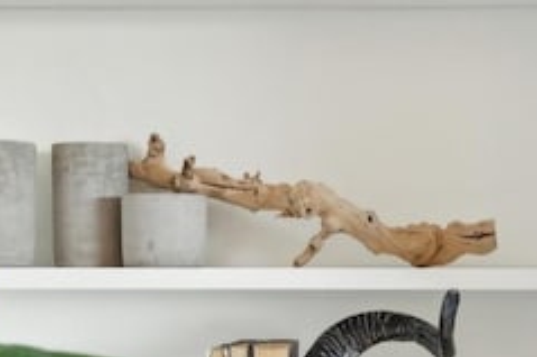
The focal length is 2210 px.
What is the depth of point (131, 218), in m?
2.79
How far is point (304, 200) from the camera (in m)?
2.78
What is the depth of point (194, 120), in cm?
294.7
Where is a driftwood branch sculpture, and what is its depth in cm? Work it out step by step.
Pixel: (315, 205)
Opposite edges: (131, 165), (490, 250)
Apparent size = √((490 − 131)² + (250 − 165)²) = 369 px
Physical size ≈ 46.5 cm
Depth = focal length × physical size ÷ apparent size = 2210 × 46.5 ÷ 369 = 278.5 cm
